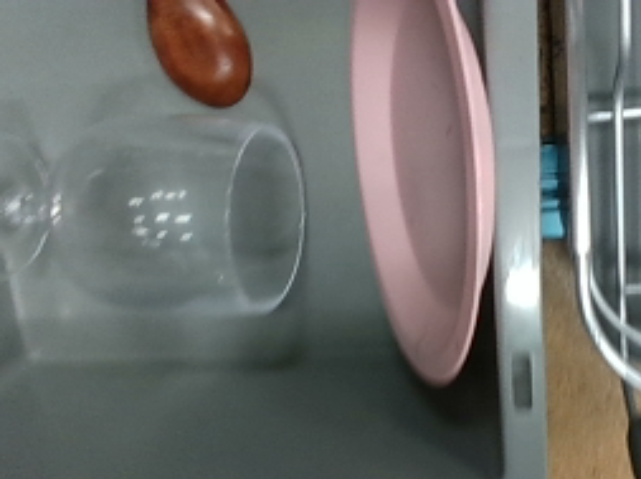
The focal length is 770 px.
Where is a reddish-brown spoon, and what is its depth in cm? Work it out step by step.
Location: (198, 46)
Edge pixels: (155, 54), (252, 54)
Apparent size = 252 - 155 = 97 px
True size ≈ 4.3 cm
Depth = focal length × true size / apparent size = 770 × 4.3 / 97 = 34.1 cm
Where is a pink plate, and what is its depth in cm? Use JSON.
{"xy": [426, 178], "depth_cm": 31.4}
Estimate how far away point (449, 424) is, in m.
0.323
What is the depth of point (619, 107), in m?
0.300
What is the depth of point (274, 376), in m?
0.383
